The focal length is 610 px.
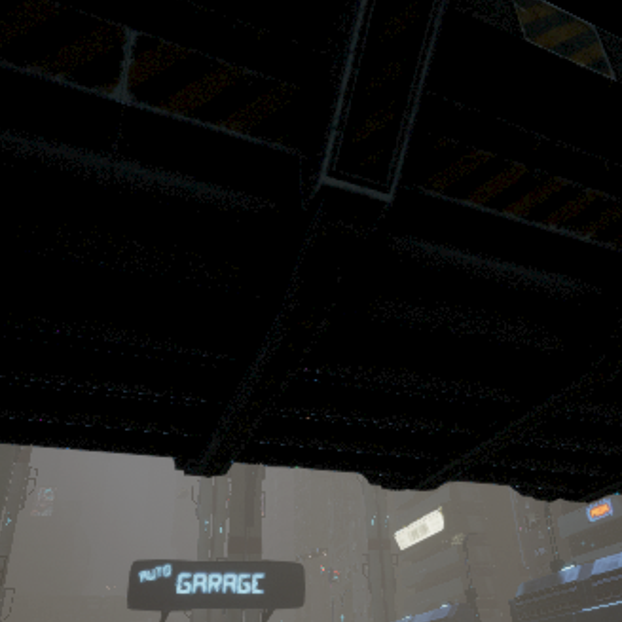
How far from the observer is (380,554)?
2103 inches

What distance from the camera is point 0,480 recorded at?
124 ft

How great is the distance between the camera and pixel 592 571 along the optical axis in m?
26.4

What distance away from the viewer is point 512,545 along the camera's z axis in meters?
57.8

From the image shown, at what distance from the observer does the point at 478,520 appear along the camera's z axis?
57822mm
